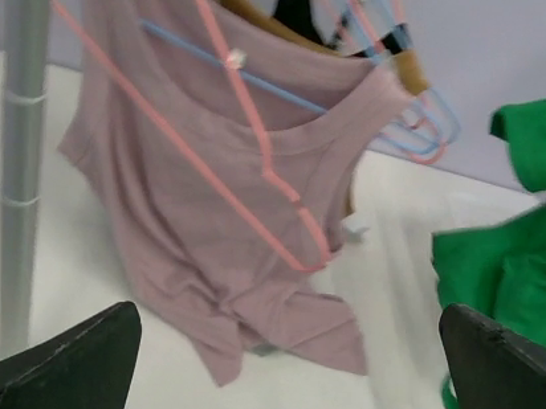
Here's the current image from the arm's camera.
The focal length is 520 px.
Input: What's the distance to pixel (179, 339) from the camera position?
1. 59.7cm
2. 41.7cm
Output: 1
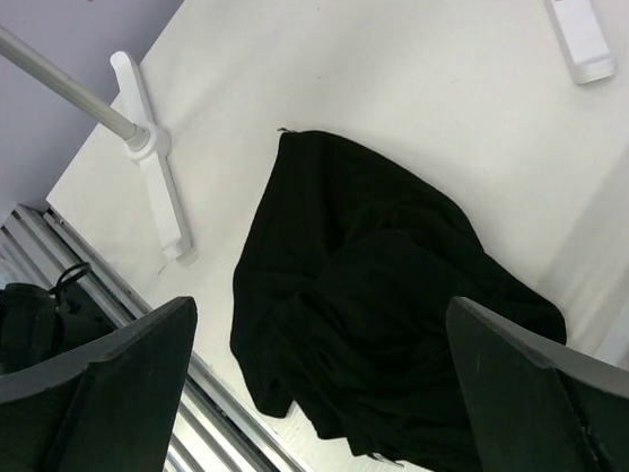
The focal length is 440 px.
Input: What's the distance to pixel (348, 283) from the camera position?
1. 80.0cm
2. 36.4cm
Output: 2
